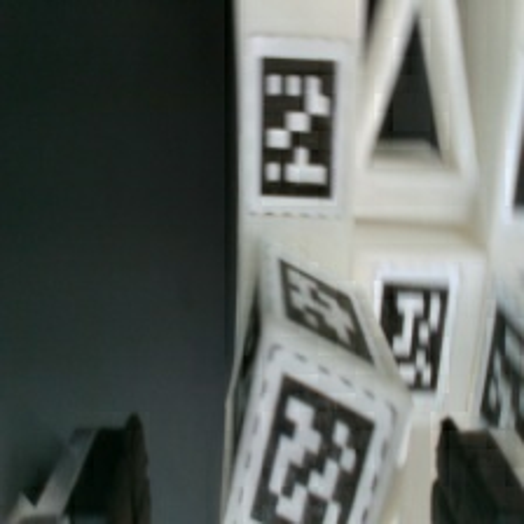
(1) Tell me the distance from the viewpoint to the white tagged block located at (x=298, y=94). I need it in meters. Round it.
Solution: 0.09 meters
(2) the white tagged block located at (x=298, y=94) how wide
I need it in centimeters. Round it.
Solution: 3 centimeters
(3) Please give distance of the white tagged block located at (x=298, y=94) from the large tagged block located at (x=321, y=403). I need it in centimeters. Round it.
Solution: 4 centimeters
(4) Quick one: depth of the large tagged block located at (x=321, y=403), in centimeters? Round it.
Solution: 7 centimeters
